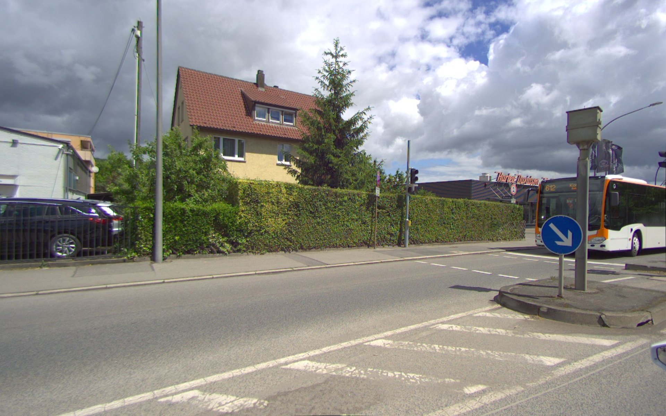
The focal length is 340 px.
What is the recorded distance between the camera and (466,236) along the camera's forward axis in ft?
55.5

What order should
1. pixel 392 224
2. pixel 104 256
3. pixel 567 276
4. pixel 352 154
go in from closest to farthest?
pixel 567 276, pixel 104 256, pixel 392 224, pixel 352 154

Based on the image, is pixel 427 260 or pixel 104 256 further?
pixel 427 260

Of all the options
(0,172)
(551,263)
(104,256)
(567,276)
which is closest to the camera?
(567,276)

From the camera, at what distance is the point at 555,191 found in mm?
13729

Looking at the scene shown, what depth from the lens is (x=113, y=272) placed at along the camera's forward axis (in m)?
7.44

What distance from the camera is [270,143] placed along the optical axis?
80.2 feet

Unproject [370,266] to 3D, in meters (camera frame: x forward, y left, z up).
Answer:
(9.13, -0.94, -1.45)

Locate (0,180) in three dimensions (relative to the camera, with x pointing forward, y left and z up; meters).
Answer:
(21.31, 20.90, 1.83)

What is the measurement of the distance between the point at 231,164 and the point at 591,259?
19.9 metres

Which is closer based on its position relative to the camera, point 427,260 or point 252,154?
point 427,260

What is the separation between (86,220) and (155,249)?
190 centimetres

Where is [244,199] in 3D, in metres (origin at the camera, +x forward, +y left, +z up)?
(10.30, 2.74, 0.31)

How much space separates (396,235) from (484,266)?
4.89 metres

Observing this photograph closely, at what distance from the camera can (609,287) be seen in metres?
6.06

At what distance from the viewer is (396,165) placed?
87.6 feet

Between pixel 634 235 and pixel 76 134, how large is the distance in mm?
57365

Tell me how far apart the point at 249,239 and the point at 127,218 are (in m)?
3.31

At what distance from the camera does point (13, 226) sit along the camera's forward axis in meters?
8.10

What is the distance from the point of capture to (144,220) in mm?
8871

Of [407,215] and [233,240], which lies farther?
[407,215]

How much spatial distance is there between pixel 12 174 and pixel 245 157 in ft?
50.5

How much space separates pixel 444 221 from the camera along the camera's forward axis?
51.9ft
